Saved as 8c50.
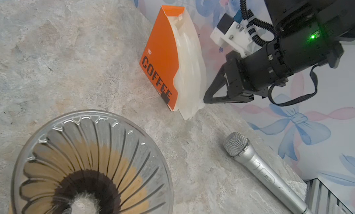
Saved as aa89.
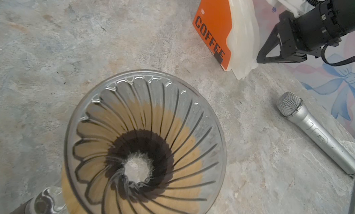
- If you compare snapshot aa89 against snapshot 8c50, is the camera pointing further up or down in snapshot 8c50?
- Up.
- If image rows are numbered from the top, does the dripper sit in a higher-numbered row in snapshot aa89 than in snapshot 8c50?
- No.
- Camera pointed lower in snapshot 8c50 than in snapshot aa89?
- No.
